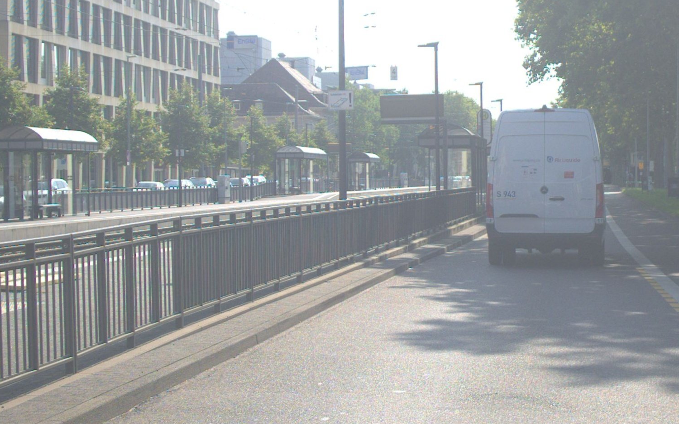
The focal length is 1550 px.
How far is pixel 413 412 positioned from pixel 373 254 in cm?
1529

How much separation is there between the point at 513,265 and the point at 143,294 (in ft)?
47.8

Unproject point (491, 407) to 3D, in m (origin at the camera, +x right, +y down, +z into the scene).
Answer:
(1.00, 1.28, 10.20)

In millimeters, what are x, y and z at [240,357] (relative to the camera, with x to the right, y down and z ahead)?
(-788, 1149, 12385)

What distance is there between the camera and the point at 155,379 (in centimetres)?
1058

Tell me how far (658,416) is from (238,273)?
239 inches

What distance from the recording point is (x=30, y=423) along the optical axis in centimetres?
878

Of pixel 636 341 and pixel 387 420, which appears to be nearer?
pixel 387 420

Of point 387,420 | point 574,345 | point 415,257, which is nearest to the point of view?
point 387,420

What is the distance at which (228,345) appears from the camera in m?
12.6

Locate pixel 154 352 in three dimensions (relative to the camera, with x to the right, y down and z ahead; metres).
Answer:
(-1.43, 1.08, 12.00)

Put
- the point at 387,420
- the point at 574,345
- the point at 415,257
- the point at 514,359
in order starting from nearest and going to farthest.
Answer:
1. the point at 387,420
2. the point at 514,359
3. the point at 574,345
4. the point at 415,257

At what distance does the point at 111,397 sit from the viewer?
972cm

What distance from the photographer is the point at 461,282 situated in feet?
71.2

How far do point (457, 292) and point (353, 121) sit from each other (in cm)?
451

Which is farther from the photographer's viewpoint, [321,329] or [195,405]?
[321,329]

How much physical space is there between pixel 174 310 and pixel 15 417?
3929 mm

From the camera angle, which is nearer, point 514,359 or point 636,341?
point 514,359

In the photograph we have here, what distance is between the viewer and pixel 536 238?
25.0 metres

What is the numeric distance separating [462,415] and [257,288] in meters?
6.28

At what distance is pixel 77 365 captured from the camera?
34.4 ft

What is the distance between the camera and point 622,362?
12.8 metres

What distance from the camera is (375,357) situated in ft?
42.5
